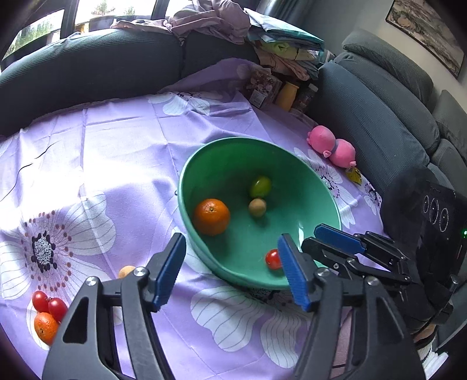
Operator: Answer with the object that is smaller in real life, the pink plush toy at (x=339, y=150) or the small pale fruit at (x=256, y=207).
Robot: The small pale fruit.
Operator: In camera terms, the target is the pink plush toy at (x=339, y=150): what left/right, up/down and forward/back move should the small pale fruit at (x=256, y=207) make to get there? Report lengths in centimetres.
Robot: Right: 29.5cm, up: 14.8cm, forward: 22.9cm.
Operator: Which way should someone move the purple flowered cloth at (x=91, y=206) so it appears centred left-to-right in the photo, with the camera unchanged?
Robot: Right.
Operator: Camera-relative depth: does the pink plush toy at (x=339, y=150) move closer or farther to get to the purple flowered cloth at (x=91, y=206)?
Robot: Closer.
